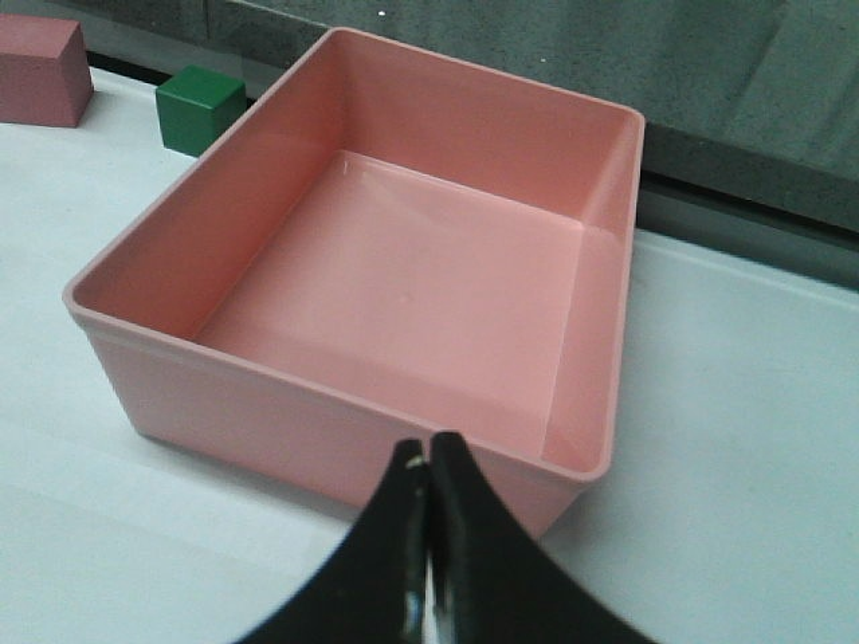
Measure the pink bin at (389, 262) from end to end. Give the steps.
Physical span: about 23.8 cm
Edges: (150, 209), (620, 342)
Span in pixels = sqrt((620 - 150)^2 + (342 - 209)^2) = 488 px
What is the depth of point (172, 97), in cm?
49.1
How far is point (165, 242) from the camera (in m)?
0.340
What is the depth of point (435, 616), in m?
0.096
